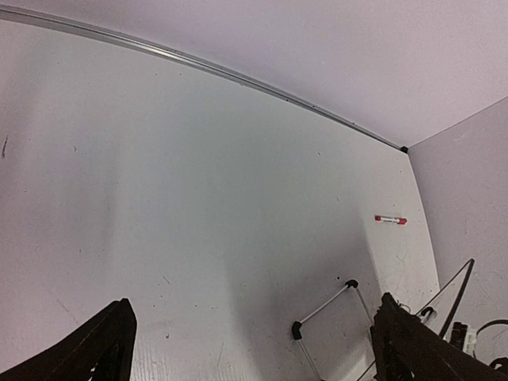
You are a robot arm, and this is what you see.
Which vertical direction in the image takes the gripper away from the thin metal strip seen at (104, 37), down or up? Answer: down
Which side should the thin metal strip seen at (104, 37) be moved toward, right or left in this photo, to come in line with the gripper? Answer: right
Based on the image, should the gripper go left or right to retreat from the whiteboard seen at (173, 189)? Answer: right
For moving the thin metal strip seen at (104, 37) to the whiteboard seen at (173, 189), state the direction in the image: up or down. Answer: down
